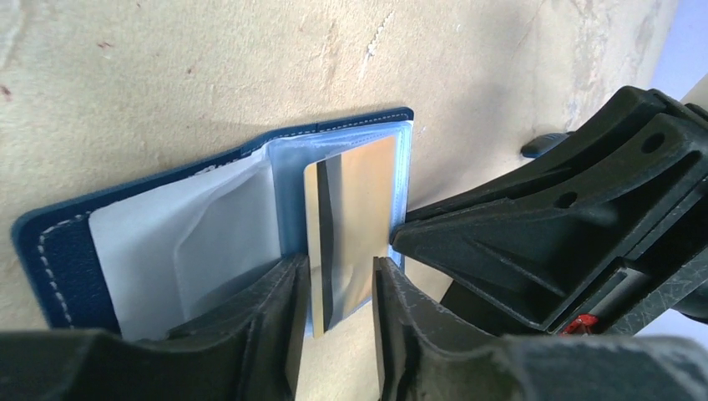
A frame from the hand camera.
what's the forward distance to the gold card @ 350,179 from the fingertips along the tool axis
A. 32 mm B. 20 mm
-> A
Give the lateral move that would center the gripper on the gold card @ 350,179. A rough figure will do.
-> 4 mm right
